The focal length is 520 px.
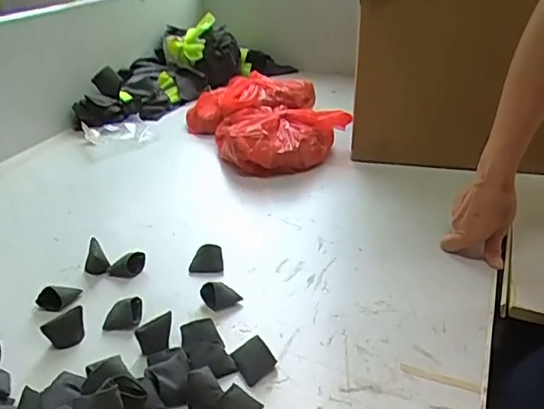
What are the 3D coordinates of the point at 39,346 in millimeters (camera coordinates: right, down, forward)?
(-252, 153, 560)

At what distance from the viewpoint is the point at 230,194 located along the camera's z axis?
0.85m

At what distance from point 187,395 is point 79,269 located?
0.28 metres

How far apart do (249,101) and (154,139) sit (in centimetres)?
21.1

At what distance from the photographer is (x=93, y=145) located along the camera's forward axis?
1002 millimetres

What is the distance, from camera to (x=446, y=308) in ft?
1.94

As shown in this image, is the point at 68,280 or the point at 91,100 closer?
the point at 68,280

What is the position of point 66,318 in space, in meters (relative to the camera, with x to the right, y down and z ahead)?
(-0.219, 0.121, 0.552)

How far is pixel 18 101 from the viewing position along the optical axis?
3.465ft

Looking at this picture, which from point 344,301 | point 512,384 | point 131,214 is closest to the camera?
point 512,384

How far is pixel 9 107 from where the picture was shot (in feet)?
3.46

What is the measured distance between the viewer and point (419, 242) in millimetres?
699

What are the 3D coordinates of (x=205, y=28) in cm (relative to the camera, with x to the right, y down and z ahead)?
(-16.1, -42.9, 126.0)

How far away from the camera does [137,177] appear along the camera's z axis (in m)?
0.89

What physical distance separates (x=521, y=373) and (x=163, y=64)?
1062 millimetres

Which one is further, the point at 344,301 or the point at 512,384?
the point at 344,301

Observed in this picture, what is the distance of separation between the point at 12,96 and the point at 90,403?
832mm

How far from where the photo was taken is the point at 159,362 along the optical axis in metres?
0.51

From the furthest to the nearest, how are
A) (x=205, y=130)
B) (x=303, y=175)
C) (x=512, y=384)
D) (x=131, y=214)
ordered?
(x=205, y=130)
(x=303, y=175)
(x=131, y=214)
(x=512, y=384)

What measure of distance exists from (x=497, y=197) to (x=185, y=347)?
415mm

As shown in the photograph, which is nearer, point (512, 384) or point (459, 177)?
point (512, 384)

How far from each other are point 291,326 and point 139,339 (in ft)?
0.54

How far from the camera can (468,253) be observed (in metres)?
0.68
